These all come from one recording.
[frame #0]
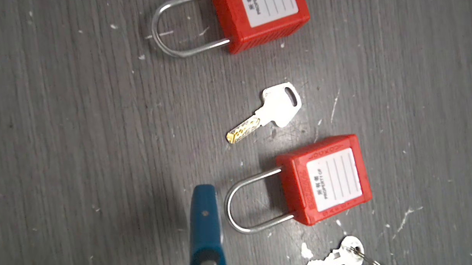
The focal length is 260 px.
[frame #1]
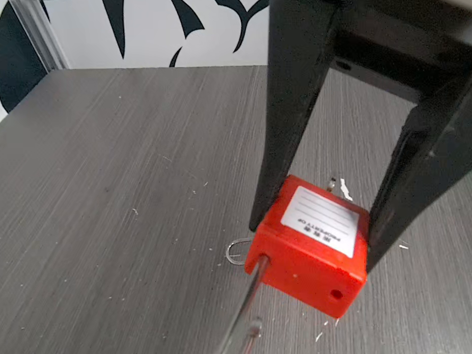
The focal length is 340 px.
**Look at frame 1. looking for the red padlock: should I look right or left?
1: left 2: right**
2

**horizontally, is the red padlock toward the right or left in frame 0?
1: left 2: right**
2

